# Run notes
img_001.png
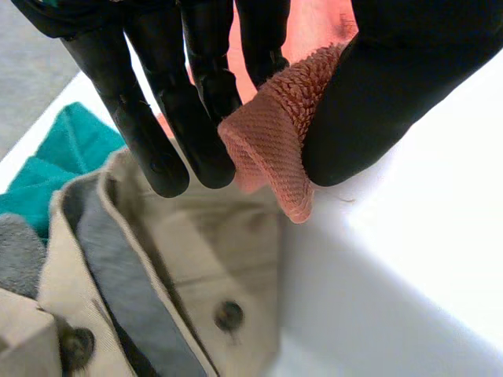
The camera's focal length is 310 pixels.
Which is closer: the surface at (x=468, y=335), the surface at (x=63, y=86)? The surface at (x=468, y=335).
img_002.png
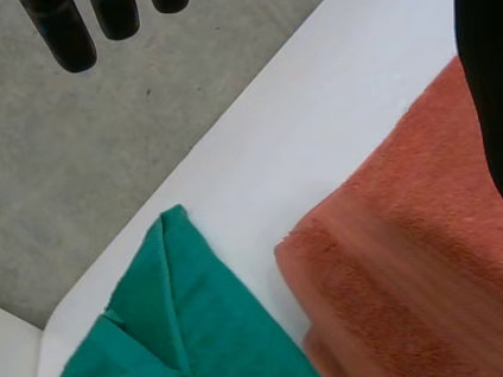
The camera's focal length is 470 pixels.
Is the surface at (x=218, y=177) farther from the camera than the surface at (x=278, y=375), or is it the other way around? The surface at (x=218, y=177).
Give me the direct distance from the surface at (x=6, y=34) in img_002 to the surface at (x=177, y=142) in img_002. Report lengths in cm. 25.2 cm.
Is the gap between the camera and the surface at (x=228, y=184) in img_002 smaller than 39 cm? No.
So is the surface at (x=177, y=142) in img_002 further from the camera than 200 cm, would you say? No.
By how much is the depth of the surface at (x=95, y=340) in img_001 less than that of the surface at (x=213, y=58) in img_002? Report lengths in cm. 50.3 cm.
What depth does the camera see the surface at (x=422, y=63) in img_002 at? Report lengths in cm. 36.8 cm.
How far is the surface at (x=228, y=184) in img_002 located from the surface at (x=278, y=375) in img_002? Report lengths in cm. 26.2 cm.
